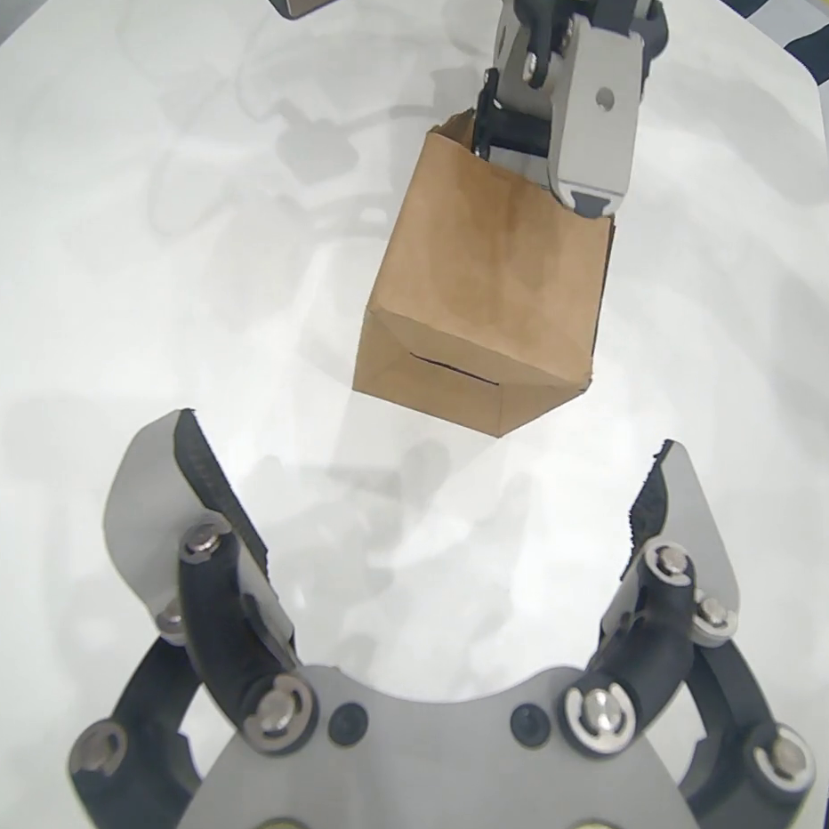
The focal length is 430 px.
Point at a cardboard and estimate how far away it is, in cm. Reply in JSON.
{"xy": [484, 304], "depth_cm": 14.1}
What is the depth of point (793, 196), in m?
0.364
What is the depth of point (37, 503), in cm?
15.6
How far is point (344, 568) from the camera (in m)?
0.183
